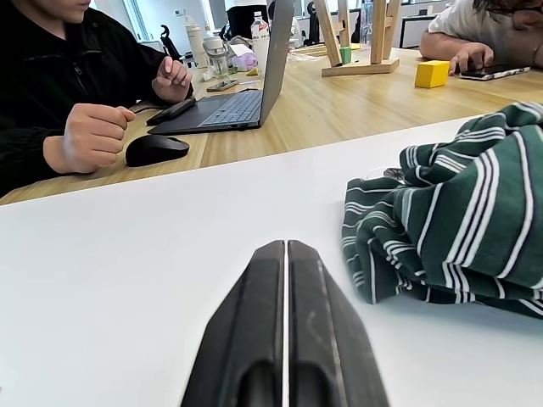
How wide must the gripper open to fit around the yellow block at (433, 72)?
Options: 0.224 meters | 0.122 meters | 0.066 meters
0.066 meters
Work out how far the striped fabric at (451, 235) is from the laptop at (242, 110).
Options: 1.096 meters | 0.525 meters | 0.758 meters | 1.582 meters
0.525 meters
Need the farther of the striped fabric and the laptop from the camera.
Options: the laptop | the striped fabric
the laptop
